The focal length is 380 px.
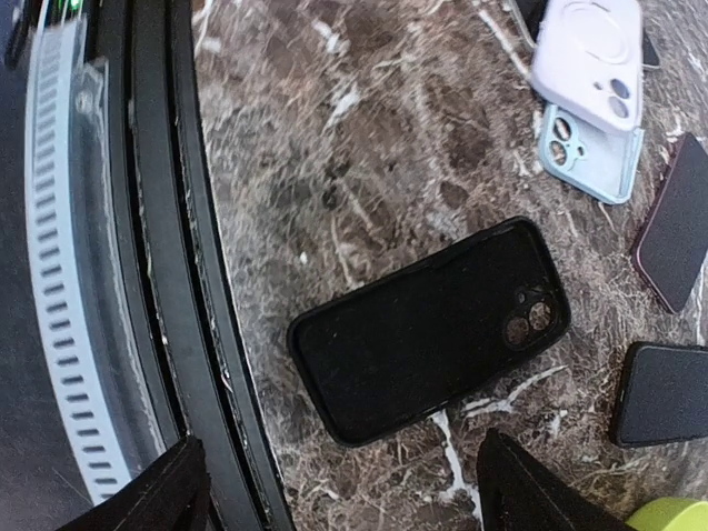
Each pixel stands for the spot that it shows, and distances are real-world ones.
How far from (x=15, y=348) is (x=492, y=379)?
0.957 feet

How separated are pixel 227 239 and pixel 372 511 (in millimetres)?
173

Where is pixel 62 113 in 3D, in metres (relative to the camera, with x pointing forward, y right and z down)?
(0.179, -0.183, -0.097)

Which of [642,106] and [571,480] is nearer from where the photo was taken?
[571,480]

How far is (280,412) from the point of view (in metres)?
0.19

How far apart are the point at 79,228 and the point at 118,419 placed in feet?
0.36

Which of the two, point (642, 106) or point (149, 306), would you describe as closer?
point (149, 306)

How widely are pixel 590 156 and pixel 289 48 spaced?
201 mm

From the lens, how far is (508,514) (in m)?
0.08

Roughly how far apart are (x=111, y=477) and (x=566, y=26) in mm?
404

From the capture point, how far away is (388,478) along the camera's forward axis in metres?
0.19

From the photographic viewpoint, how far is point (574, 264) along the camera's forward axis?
0.21 m

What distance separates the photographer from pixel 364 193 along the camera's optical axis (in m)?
0.20

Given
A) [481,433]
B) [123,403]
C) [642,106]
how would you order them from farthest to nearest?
[642,106]
[481,433]
[123,403]

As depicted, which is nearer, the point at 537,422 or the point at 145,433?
the point at 145,433

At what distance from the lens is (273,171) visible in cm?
19.4

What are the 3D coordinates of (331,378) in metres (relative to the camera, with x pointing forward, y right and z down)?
(0.190, -0.011, 0.058)

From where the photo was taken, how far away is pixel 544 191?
0.689ft

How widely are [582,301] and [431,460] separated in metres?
0.13

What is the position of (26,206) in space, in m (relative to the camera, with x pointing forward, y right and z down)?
(0.174, -0.204, -0.037)

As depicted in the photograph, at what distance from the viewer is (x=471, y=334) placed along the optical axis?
198mm

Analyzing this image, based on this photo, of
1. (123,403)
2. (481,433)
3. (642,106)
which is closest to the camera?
(123,403)

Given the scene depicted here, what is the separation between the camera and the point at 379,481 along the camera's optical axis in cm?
18.9
